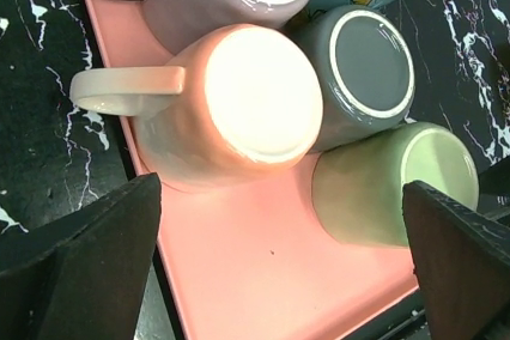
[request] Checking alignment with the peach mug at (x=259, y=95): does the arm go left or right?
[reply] left
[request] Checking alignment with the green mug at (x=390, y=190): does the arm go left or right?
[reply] right
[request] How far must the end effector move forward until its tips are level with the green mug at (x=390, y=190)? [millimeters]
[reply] about 76 mm
